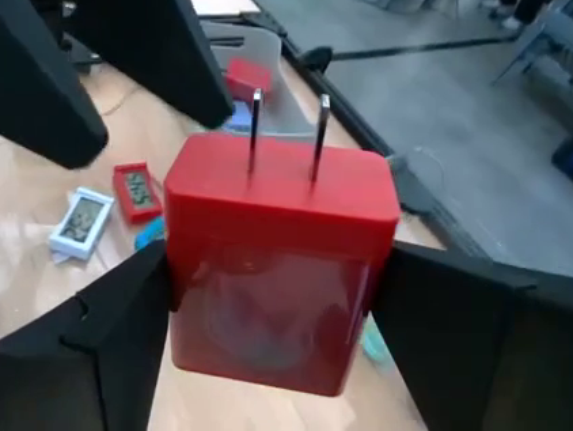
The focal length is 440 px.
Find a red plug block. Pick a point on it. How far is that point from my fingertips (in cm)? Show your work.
Where the fingertips would meet: pixel (274, 260), depth ≈ 10.9 cm
Red plug block: pixel (280, 257), depth ≈ 8.8 cm
Ahead = object depth - fingertip depth = 8.8 - 10.9 = -2.1 cm
Right of the fingertips ≈ -0.1 cm
Down from the fingertips ≈ -0.4 cm
Distance = sqrt(ahead^2 + right^2 + down^2) = sqrt((-2.1)^2 + (-0.1)^2 + (-0.4)^2) = 2.1 cm
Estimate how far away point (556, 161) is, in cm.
250.8
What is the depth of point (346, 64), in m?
2.545
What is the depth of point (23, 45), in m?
0.079
